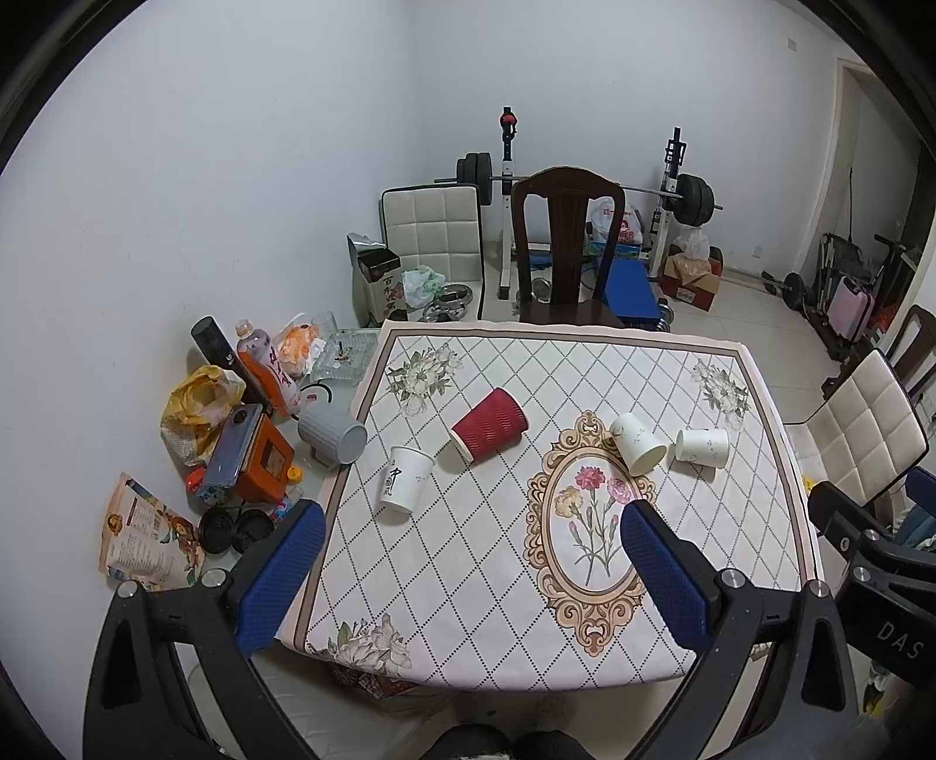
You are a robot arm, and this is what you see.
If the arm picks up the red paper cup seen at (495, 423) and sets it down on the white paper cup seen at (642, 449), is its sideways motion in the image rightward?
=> yes
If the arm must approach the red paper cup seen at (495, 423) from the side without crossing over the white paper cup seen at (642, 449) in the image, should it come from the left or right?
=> left
